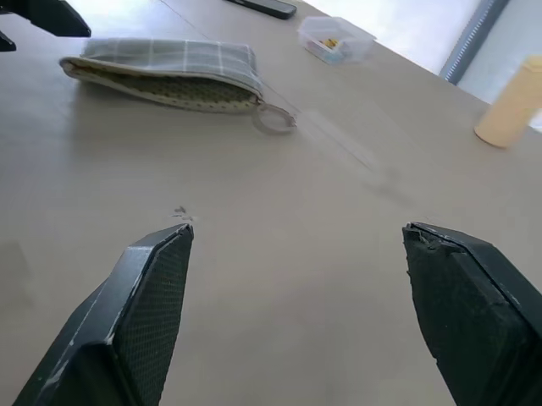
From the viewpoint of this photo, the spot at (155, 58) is 379 mm away.
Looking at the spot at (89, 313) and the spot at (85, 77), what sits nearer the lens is the spot at (89, 313).
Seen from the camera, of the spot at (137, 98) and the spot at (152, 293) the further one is the spot at (137, 98).
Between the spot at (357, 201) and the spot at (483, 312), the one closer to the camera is the spot at (483, 312).
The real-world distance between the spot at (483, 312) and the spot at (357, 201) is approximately 266 mm.
